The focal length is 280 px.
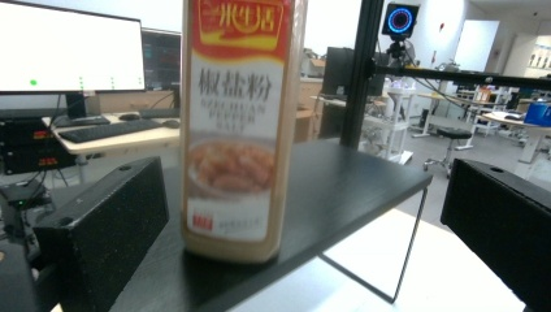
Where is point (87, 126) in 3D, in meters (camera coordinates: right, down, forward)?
(-0.857, -0.132, 1.281)

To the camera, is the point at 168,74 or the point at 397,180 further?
the point at 168,74

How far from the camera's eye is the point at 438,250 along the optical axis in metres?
0.59

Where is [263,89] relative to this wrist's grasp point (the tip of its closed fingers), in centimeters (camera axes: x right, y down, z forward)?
(-1.7, -4.3, 4.2)

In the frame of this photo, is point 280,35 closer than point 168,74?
Yes

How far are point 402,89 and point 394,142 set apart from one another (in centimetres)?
97.7

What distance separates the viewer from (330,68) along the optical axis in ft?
7.82

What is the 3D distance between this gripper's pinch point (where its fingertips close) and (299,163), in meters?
0.29

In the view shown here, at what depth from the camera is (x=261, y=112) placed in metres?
0.16

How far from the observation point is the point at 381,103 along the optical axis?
2793 millimetres

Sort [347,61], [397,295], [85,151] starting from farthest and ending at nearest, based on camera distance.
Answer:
1. [347,61]
2. [85,151]
3. [397,295]

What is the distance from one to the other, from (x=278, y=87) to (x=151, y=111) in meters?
1.67

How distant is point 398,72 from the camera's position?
1.30 m

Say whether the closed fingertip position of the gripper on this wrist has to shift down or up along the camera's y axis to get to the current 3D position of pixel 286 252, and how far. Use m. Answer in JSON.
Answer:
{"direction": "down", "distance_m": 0.062}

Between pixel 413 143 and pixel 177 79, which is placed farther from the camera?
pixel 413 143

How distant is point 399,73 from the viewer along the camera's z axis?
1301 millimetres

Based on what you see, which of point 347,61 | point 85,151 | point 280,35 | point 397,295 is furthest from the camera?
point 347,61

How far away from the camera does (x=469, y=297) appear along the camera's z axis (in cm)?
47.7

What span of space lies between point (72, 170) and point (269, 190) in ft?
8.92

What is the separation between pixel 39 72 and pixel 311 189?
1.43 m

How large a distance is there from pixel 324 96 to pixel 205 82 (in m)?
2.37

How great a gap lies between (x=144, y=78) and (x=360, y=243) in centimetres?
138.6

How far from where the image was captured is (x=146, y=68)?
1.52 meters

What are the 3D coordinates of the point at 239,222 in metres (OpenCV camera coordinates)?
(-0.021, 0.041, 0.170)

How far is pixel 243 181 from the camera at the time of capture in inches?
6.52

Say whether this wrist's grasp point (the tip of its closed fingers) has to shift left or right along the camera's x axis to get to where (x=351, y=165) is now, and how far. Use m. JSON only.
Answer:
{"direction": "right", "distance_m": 0.100}

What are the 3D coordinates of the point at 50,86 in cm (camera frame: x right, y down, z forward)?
(-99.3, -30.6, 123.4)
